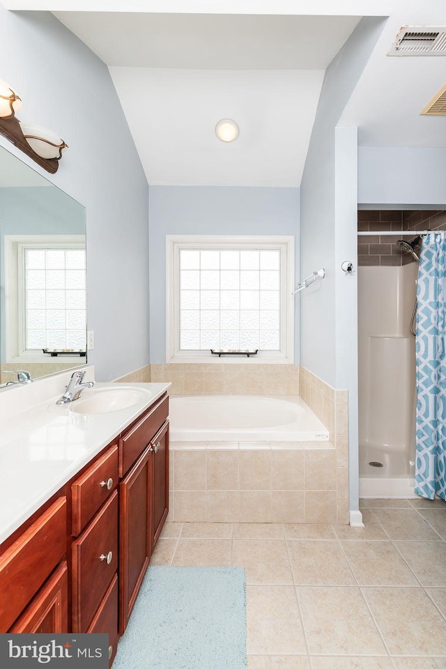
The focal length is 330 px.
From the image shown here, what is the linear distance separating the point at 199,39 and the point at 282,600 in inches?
118

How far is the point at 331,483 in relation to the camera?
2.02m

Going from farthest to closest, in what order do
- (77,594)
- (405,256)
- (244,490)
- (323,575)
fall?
(405,256)
(244,490)
(323,575)
(77,594)

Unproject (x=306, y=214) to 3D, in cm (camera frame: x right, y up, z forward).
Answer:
(71, 101, 278)

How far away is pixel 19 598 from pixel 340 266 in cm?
200

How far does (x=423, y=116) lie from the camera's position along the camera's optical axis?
1.89 meters

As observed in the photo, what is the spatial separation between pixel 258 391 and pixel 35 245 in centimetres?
223

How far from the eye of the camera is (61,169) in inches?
64.2

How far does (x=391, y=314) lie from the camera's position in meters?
2.88

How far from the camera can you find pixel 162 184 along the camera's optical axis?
3.03 metres

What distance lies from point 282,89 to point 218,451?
2.53 m

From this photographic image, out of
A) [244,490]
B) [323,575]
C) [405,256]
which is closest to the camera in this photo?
[323,575]

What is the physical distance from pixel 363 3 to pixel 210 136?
1.51 metres

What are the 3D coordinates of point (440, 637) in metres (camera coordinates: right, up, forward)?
(0.85, -1.19, 1.30)

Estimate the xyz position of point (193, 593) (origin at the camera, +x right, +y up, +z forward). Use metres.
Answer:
(-0.13, -1.17, 1.49)

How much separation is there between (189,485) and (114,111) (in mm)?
2520

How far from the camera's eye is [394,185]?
86.9 inches

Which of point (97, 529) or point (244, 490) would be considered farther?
point (244, 490)

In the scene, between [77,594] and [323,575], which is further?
[323,575]

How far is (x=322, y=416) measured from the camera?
2.30 metres

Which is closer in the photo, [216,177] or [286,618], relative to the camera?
[286,618]

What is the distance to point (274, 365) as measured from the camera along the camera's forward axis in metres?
3.10

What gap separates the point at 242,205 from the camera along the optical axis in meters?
3.04
